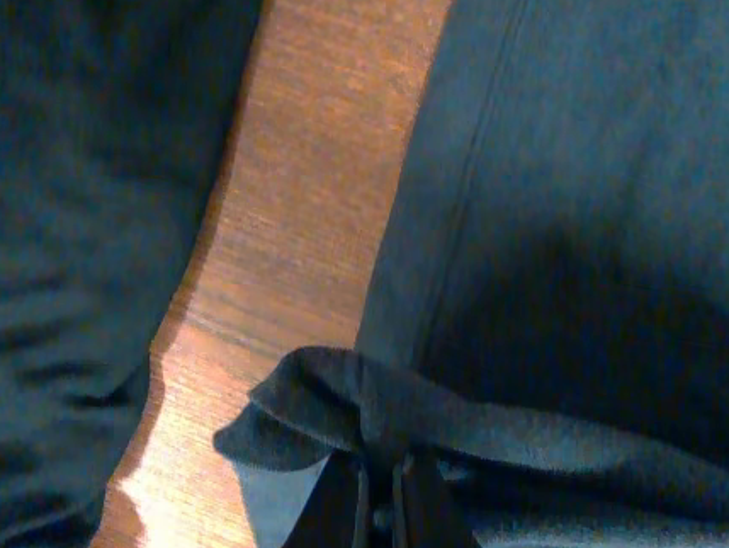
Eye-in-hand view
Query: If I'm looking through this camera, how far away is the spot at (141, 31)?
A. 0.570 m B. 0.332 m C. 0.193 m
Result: C. 0.193 m
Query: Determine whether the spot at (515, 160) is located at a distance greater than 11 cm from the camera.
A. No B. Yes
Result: B. Yes
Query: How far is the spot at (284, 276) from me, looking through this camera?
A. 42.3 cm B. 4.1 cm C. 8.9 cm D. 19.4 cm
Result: D. 19.4 cm
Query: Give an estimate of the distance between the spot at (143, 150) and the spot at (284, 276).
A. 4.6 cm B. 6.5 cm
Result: B. 6.5 cm
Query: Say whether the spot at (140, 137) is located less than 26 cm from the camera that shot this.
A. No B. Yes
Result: B. Yes
